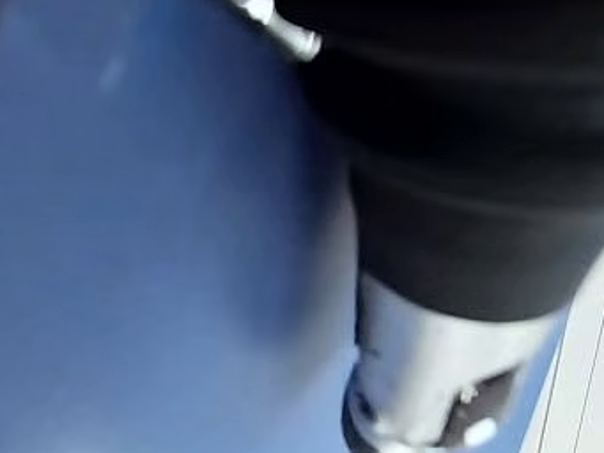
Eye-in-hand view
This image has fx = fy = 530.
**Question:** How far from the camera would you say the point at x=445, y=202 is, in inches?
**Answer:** 2.5 inches

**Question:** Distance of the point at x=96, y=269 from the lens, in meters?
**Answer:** 0.056 meters

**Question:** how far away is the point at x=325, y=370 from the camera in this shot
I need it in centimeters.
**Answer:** 8.4 centimeters

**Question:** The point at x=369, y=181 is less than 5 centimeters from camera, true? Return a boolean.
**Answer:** False

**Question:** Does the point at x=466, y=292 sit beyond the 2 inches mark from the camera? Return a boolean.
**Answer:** True

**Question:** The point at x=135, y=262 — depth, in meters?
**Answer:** 0.058 meters

